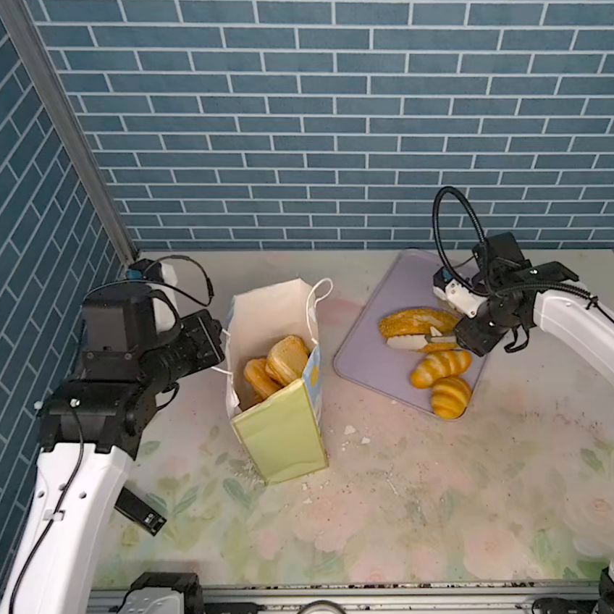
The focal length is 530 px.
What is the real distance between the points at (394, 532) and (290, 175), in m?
0.720
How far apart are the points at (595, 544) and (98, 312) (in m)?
0.792
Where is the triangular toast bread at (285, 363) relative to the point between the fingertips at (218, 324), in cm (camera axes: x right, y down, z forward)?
8.1, 6.3, 8.5
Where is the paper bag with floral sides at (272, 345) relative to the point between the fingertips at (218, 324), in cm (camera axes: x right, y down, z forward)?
5.6, 3.9, 11.3
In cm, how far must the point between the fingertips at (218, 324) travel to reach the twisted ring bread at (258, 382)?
14.0
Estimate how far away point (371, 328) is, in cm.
110.7
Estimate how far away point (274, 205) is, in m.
1.195
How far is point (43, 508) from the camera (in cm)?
42.9
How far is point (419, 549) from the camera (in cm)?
83.0
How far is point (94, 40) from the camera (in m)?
0.919
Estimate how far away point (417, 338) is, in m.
0.998
